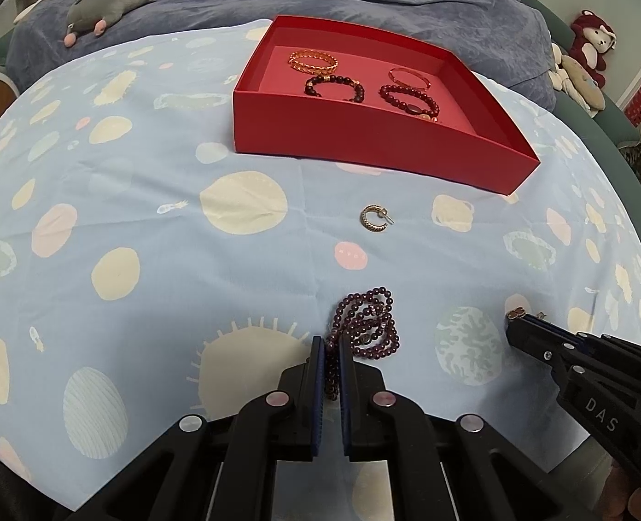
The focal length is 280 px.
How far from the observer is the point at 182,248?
0.144 m

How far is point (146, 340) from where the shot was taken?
11.9cm

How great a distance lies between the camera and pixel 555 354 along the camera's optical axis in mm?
105

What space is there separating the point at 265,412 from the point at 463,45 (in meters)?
1.140

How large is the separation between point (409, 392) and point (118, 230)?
0.624 feet

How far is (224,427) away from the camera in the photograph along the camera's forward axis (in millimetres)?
73

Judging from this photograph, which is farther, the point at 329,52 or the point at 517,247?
the point at 329,52

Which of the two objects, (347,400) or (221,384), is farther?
(221,384)

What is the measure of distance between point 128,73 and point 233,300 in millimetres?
338

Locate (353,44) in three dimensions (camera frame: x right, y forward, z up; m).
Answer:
(0.041, 0.292, 0.284)

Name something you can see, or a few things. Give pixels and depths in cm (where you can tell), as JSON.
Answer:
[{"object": "dark purple bead bracelet", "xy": [369, 326]}, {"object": "red tray", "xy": [376, 130], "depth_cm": 16.7}, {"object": "grey plush toy", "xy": [104, 5]}]

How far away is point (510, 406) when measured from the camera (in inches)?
5.01

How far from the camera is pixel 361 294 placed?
0.146 meters

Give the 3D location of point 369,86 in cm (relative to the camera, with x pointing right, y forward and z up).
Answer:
(5.1, 26.4, 19.0)

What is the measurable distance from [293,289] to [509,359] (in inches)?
5.55

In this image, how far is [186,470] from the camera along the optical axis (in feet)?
0.156

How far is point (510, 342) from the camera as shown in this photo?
0.145 metres

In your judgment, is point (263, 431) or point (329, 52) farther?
point (329, 52)
